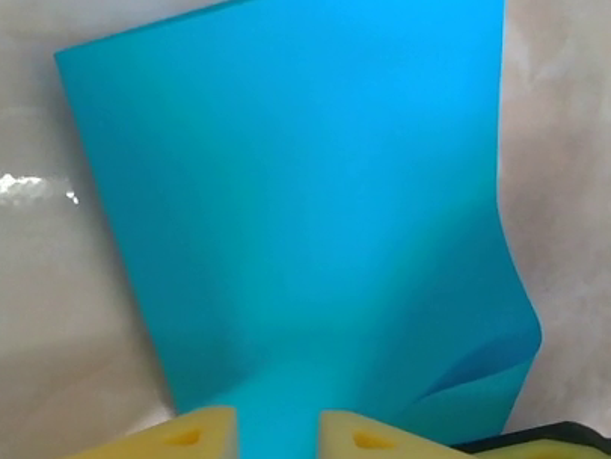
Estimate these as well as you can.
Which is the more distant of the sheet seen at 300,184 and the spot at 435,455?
The sheet seen at 300,184
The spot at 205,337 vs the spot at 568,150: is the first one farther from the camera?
Nope
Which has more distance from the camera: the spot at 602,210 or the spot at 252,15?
The spot at 602,210
